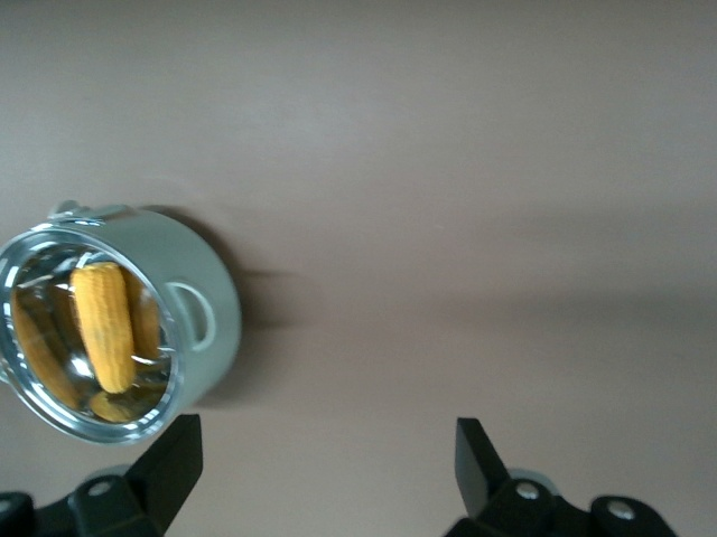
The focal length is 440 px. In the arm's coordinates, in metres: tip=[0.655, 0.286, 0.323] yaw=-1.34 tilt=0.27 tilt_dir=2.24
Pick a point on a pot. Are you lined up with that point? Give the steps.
Pot: at (207, 319)
Going straight down, the gripper lands at: (421, 257)
Gap right in the image ≈ -0.211 m
Gap up in the image ≈ -0.056 m
Image right, in the arm's axes = (cos(yaw), sin(yaw)) = (cos(-1.34), sin(-1.34)) = (0.229, -0.973)
Image up, in the arm's axes = (-sin(yaw), cos(yaw)) = (0.973, 0.229)
Move = gap right × image right + gap up × image up = -0.211 × (0.229, -0.973) + (-0.056) × (0.973, 0.229) = (-0.103, 0.192) m
Goal = tip + move = (0.655, 0.286) + (-0.103, 0.192) = (0.552, 0.478) m
Length of the move = √((-0.103)² + 0.192²) = 0.218 m
Lined up (within 0.02 m)? 0.218 ≥ 0.02, so no
